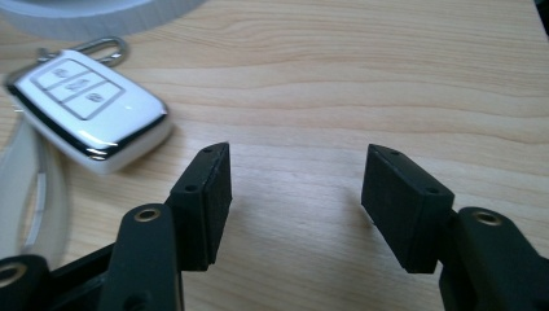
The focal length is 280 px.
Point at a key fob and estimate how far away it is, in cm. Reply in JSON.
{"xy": [93, 113], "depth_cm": 10.7}
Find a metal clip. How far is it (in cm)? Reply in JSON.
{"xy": [88, 48], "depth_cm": 15.8}
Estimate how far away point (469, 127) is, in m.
0.128
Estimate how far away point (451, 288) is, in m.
0.063
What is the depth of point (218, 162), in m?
0.083
